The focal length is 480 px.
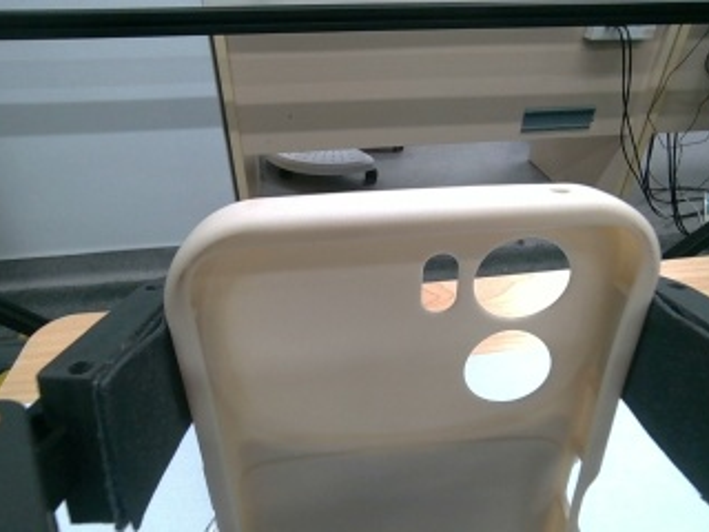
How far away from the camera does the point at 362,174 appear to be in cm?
191.8

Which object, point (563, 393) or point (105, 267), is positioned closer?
point (563, 393)

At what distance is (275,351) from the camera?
0.271ft

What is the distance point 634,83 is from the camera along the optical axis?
1.319m

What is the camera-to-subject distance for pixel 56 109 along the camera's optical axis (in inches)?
44.45

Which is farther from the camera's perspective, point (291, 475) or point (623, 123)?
point (623, 123)

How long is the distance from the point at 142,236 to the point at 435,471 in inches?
55.47

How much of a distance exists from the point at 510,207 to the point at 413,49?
1.246 m

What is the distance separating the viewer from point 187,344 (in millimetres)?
75

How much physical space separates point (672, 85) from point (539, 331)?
1.614 metres

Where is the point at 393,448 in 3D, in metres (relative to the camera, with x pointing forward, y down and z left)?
(0.094, 0.036, -0.008)

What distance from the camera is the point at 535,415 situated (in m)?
0.093

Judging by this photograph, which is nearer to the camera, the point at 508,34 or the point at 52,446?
the point at 52,446

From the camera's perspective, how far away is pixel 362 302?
8.0 centimetres

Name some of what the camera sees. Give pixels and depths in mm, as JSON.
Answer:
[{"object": "cream phone case", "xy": [408, 366], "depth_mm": 86}]

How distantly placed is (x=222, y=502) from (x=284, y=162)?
5.829 ft

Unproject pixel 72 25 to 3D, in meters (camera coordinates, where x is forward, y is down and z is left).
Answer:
(0.778, -0.391, 0.459)

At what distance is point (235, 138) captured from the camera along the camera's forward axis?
126.3 cm
